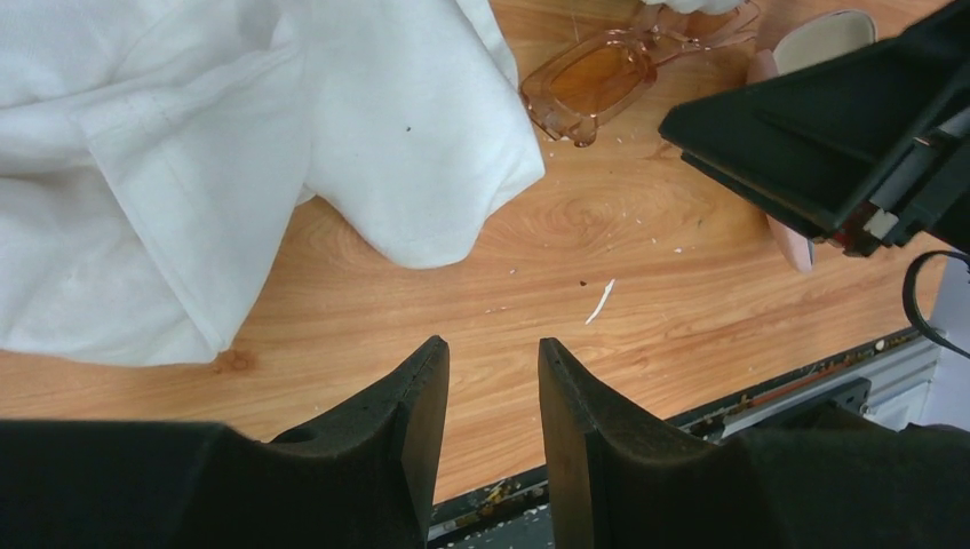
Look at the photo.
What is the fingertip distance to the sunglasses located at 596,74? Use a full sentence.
The gap from the gripper tips to the sunglasses located at 596,74 is around 18.5 cm.
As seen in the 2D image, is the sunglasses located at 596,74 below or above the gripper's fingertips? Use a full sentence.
The sunglasses located at 596,74 appears above the gripper's fingertips in the 2D image.
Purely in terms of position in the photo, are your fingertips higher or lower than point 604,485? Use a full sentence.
The fingertips are higher in the photo.
